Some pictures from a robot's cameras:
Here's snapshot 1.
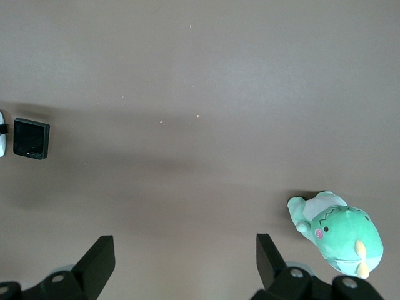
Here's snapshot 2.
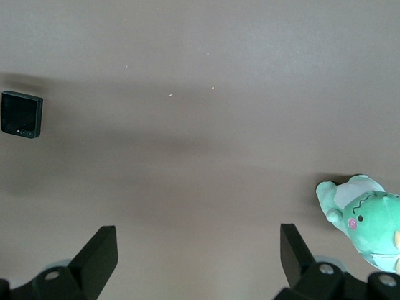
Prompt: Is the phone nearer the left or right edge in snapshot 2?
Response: left

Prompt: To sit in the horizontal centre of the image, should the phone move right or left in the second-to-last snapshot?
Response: right

